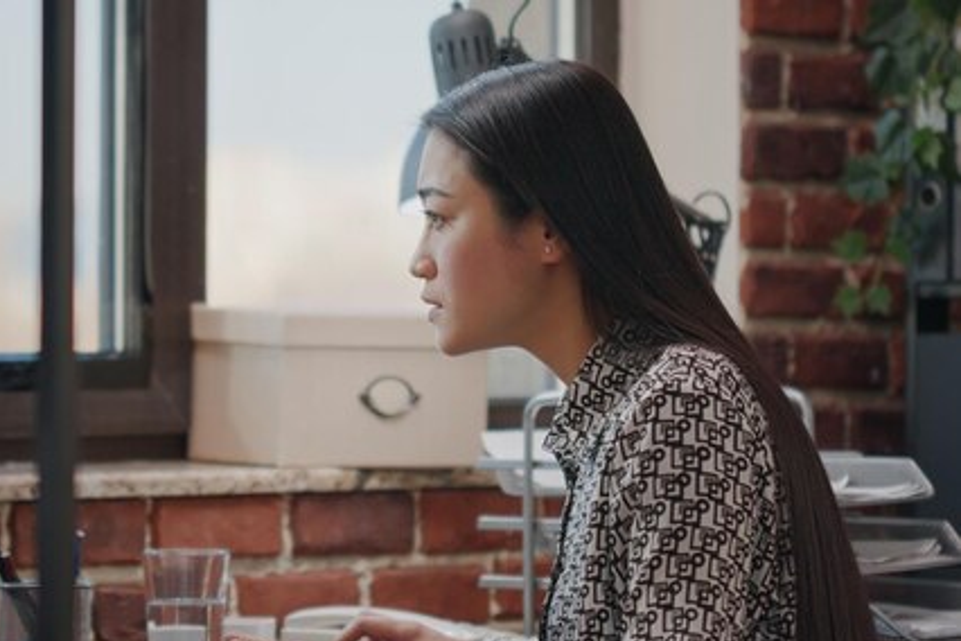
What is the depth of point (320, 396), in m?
3.509
